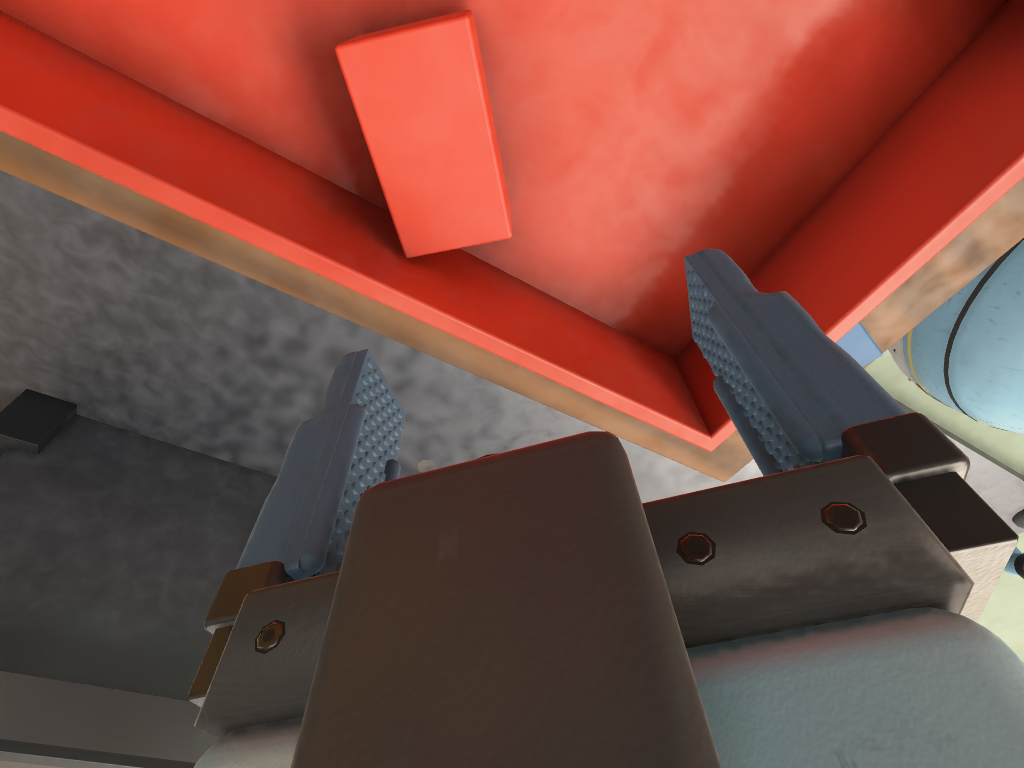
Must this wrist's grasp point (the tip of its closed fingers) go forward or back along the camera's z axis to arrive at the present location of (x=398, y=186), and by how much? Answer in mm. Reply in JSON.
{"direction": "forward", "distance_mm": 100}

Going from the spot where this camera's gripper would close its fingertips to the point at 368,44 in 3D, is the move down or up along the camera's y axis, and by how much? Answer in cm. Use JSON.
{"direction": "up", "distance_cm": 13.2}

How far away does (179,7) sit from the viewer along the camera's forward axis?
25.0 cm

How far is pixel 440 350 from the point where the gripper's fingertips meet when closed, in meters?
0.273

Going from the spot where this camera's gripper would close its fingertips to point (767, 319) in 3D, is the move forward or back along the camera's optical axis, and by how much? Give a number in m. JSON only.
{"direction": "back", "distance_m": 0.048}

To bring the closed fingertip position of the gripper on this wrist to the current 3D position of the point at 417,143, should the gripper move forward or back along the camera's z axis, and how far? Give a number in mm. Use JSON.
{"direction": "forward", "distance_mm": 88}

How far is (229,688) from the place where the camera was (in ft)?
0.229

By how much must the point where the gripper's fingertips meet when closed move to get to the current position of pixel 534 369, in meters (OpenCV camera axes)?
(0.007, 0.005, 0.130)

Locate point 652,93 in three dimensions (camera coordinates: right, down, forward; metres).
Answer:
(0.076, -0.158, 0.280)

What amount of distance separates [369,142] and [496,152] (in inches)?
2.41

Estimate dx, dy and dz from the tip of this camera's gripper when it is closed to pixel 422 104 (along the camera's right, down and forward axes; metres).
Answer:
(-0.047, -0.115, 0.078)

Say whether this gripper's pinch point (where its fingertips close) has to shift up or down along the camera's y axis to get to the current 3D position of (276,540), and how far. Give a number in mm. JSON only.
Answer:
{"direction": "down", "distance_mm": 44}

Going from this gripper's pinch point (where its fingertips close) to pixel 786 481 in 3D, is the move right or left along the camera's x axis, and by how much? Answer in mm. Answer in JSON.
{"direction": "right", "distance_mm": 31}

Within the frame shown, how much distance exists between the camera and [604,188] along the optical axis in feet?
1.019

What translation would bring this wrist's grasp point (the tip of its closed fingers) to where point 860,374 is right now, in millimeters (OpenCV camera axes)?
(56, 11, -66)

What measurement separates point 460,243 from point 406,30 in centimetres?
9.6

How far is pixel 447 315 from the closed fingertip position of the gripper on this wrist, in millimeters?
116

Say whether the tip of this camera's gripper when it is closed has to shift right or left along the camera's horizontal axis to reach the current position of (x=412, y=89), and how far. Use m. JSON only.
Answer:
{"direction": "left", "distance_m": 0.051}

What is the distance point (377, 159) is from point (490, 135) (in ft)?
0.184

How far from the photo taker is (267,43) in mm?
260
